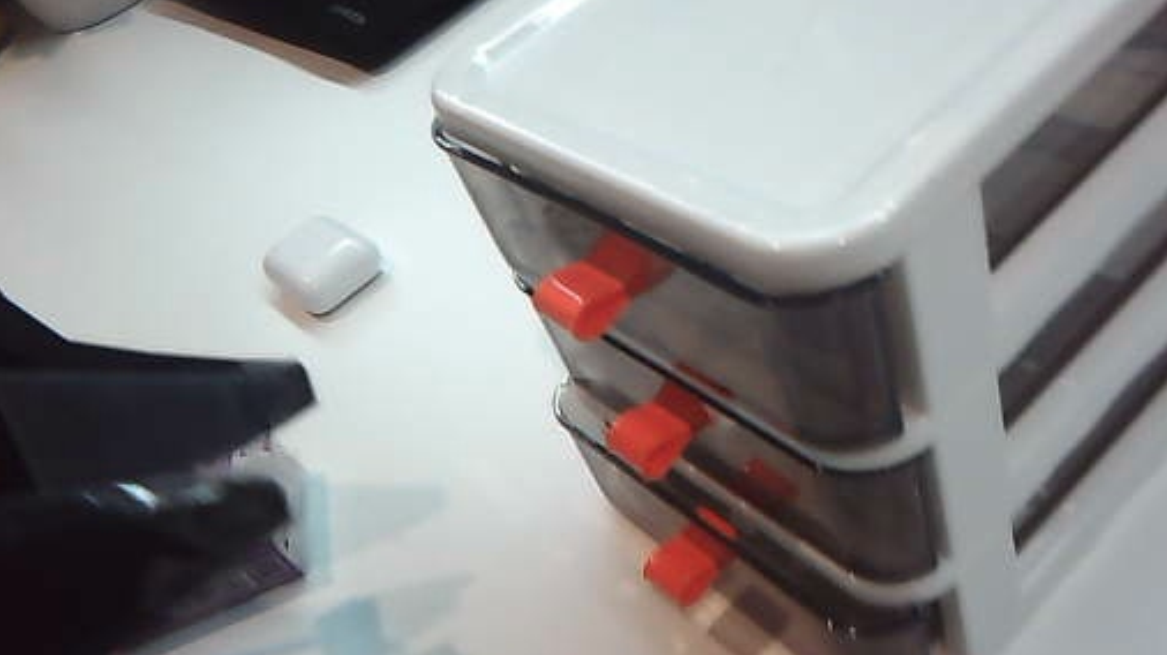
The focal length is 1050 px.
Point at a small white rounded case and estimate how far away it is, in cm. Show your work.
Pixel: (324, 264)
Endpoints: (290, 296), (354, 232)
Size in the image = √((354 - 290)² + (296 - 232)²) = 91 px
Physical size ≈ 4.1 cm
Distance = focal length × physical size / size in the image = 1050 × 4.1 / 91 = 47.3 cm
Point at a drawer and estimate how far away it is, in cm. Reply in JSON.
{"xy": [879, 185], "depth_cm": 17.8}
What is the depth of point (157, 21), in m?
0.82
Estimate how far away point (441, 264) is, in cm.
48.1
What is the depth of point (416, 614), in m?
0.35
